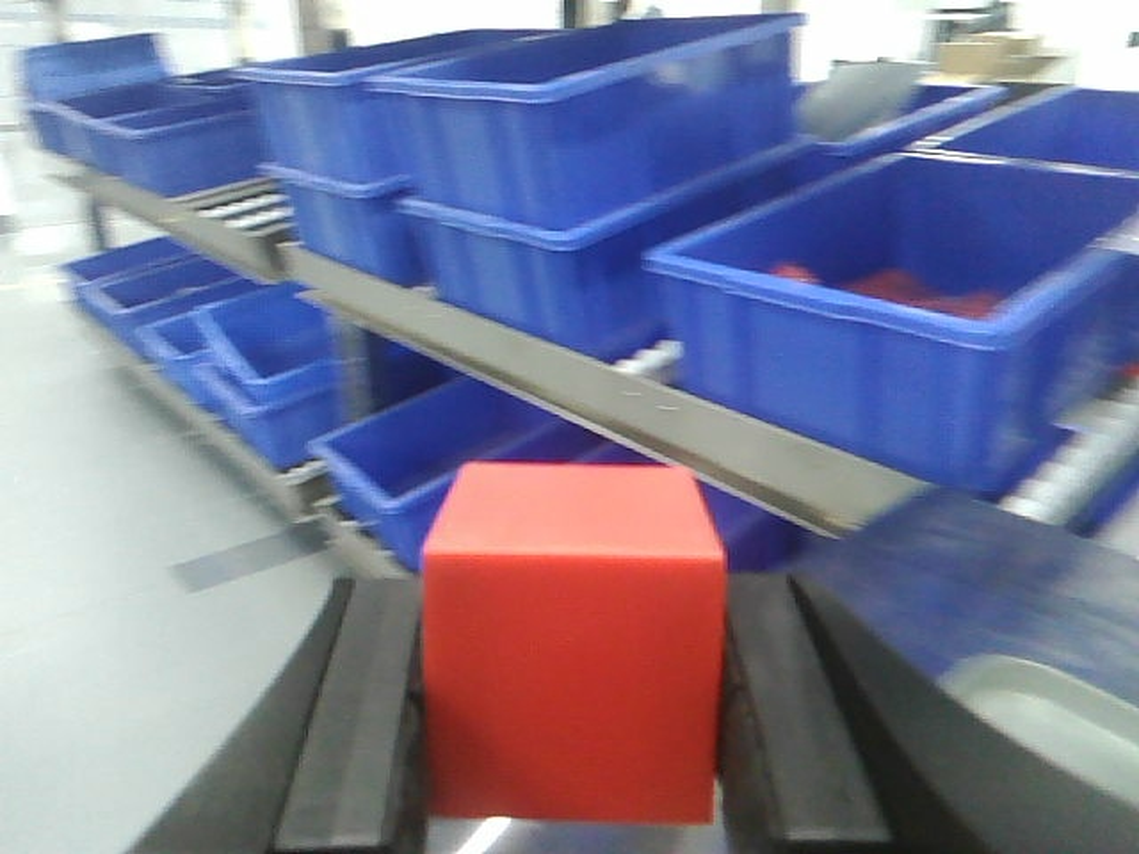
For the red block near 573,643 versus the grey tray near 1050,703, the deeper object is the grey tray.
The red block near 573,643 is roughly 0.04 meters across.
